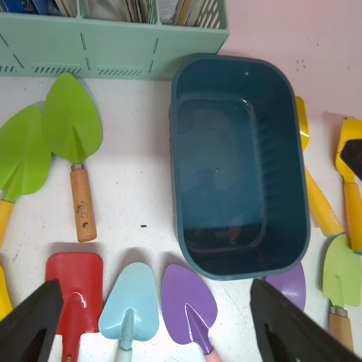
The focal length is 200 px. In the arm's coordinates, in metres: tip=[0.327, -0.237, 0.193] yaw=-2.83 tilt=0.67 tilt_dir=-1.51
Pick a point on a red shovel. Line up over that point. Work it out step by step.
Red shovel: pixel (77, 282)
Spot straight below the gripper: (128, 243)
Error right in the image ≈ -0.061 m
Error up in the image ≈ -0.038 m
Image right, in the arm's axes = (cos(yaw), sin(yaw)) = (cos(-2.83), sin(-2.83)) = (-0.952, -0.307)
Image up, in the arm's axes = (-sin(yaw), cos(yaw)) = (0.307, -0.952)
Move = error right × image right + error up × image up = -0.061 × (-0.952, -0.307) + (-0.038) × (0.307, -0.952) = (0.046, 0.055) m
Target = tip + move = (0.327, -0.237) + (0.046, 0.055) = (0.373, -0.182) m
Length of the move = √(0.046² + 0.055²) = 0.072 m
Lined up before the move (within 0.02 m)? 0.072 ≥ 0.02, so no
